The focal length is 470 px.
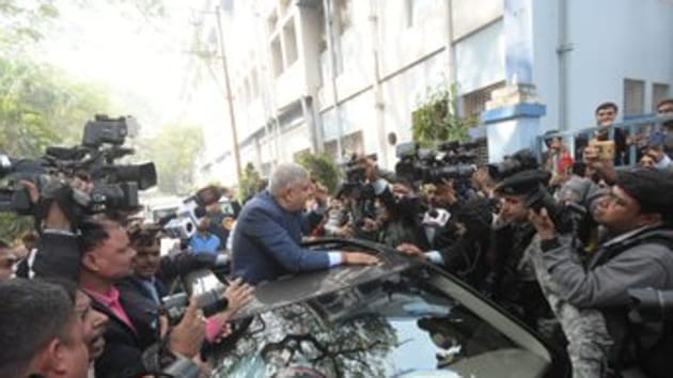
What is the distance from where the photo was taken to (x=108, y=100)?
28391mm

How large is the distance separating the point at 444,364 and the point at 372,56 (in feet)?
27.1

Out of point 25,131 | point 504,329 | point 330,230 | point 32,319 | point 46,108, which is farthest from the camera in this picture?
point 46,108

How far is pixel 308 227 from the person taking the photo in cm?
481

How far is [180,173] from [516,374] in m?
54.6

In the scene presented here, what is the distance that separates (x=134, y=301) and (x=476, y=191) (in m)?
2.81

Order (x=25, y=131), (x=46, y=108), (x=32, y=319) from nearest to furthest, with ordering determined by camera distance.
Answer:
(x=32, y=319) < (x=25, y=131) < (x=46, y=108)

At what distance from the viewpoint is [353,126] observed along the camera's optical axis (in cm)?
1091

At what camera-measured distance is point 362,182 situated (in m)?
3.59

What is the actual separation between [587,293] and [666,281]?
259 millimetres

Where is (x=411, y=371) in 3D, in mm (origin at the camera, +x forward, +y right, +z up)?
(1711, 274, -663)

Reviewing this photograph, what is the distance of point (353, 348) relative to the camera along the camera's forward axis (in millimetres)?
1783

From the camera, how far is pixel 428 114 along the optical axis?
6.62 meters

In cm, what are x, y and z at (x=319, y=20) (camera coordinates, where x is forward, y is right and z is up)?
(1280, -45, 459)

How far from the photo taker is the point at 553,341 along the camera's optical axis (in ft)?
6.88

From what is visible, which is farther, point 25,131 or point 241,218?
point 25,131

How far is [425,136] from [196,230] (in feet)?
11.6

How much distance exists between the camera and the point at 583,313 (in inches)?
72.0

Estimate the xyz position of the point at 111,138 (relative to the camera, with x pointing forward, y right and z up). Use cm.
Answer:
(235, -113, 25)

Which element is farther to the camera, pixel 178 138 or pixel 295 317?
pixel 178 138

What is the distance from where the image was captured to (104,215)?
6.56ft

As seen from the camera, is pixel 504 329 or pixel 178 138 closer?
pixel 504 329

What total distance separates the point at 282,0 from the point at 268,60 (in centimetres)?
262
